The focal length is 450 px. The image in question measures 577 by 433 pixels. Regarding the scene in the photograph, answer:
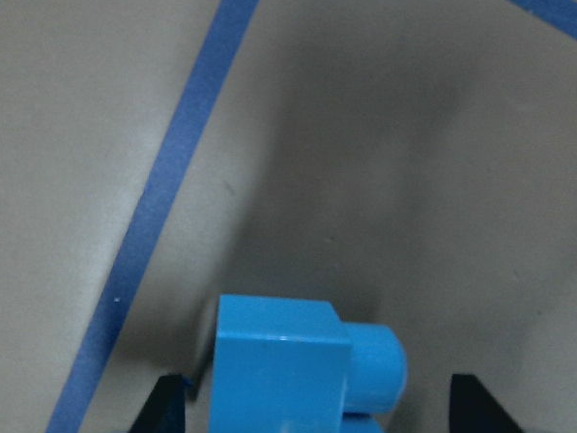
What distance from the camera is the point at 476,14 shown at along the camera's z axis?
14.2 centimetres

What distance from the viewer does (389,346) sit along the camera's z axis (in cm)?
13.3

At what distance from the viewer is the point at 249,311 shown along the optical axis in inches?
5.30

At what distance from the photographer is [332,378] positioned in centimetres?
12.3

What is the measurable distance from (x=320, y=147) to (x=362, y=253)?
0.127ft

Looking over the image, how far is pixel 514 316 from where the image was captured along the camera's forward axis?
162 mm

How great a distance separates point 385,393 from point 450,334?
4.3 cm

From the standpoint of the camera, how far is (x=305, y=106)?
0.465 feet

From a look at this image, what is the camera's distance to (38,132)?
135 millimetres

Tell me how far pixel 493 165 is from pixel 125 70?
0.122 meters

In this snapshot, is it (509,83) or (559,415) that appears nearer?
(509,83)

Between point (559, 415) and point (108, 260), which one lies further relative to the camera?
point (559, 415)

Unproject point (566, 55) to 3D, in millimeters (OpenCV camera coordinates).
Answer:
(91, -53, 147)

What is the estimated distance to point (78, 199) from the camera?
13.9 centimetres

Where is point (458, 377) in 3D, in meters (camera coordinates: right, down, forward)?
(0.053, 0.051, 0.141)

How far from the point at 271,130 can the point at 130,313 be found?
7.5 centimetres

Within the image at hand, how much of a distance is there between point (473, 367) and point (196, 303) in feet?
0.337

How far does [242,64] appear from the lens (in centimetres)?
13.7

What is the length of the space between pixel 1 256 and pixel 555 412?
0.672 ft

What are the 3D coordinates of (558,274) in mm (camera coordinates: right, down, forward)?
(97, 21, 161)
